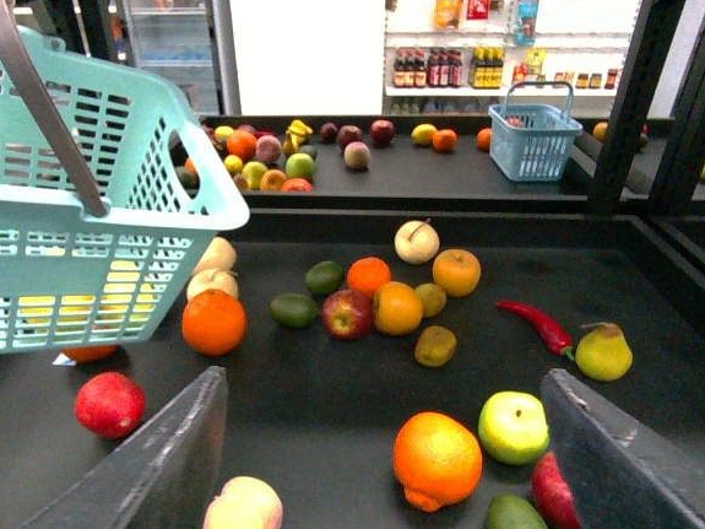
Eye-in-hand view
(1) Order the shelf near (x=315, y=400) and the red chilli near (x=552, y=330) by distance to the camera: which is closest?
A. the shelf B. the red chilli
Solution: A
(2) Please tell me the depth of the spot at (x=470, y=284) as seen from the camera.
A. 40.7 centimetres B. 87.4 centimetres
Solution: B
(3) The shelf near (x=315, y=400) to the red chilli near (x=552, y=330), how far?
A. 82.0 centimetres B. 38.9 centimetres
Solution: B
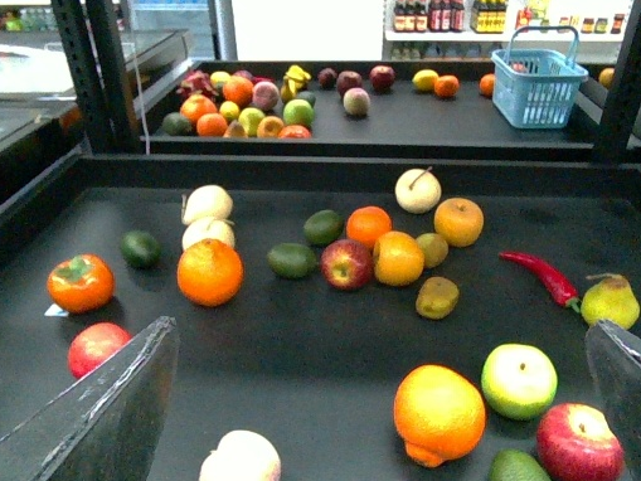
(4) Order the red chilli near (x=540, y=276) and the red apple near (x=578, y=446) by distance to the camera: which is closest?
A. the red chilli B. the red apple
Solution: B
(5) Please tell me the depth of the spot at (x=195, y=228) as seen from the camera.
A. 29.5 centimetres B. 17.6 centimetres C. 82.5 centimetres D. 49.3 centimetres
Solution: C
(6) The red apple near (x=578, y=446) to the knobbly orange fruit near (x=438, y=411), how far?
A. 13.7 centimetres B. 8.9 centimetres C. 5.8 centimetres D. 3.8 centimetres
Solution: A
